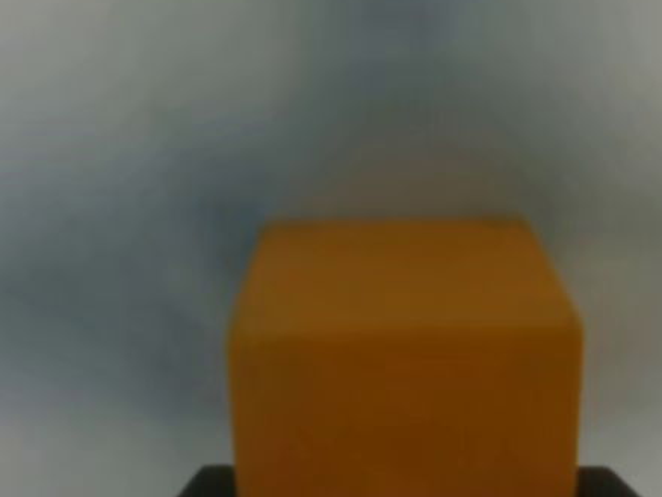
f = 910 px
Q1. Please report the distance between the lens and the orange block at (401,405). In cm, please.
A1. 10.4 cm

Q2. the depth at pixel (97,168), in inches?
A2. 5.6 in

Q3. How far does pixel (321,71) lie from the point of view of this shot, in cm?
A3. 13.5 cm

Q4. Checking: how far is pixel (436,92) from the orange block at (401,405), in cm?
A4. 5.2 cm

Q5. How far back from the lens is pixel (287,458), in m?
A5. 0.106 m

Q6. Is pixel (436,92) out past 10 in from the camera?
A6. no

